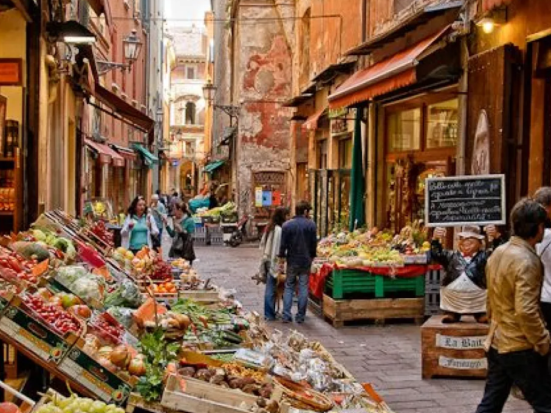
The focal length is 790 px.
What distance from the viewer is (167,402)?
435cm

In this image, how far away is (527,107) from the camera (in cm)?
911

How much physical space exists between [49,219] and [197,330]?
3728 millimetres

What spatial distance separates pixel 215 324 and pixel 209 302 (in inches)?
49.0

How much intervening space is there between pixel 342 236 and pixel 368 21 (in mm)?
4807

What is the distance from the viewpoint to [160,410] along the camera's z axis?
4.38 metres

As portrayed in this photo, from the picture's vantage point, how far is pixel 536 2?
342 inches

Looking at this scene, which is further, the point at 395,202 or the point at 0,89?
the point at 395,202

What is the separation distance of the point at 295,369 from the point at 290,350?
24.2 inches

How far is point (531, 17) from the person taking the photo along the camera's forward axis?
29.0ft

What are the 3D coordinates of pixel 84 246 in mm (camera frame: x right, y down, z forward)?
(-2089, 436, 8607)

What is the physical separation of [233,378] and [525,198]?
2244 millimetres

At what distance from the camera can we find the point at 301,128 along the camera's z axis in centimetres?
2426

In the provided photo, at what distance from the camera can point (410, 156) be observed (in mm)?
13950

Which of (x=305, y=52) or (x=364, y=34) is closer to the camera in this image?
(x=364, y=34)

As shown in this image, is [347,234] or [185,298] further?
[347,234]

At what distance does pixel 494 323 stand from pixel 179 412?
2123 millimetres

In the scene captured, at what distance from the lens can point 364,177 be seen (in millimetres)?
16003

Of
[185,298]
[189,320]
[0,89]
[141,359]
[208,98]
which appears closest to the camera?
[141,359]

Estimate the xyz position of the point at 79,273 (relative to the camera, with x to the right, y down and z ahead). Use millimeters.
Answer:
(-1615, 553, 6466)

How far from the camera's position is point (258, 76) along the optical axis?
2919 centimetres

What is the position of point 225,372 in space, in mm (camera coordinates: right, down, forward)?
(-324, 1081, 5114)

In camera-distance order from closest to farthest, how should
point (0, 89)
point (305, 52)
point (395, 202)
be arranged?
point (0, 89), point (395, 202), point (305, 52)
